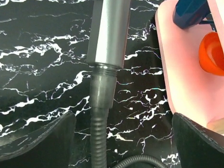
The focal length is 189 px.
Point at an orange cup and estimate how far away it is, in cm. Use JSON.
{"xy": [214, 55], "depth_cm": 45.4}
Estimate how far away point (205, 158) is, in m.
0.087
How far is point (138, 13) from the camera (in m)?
0.509
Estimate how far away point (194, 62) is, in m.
0.466
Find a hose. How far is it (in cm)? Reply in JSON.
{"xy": [99, 156], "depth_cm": 15.6}
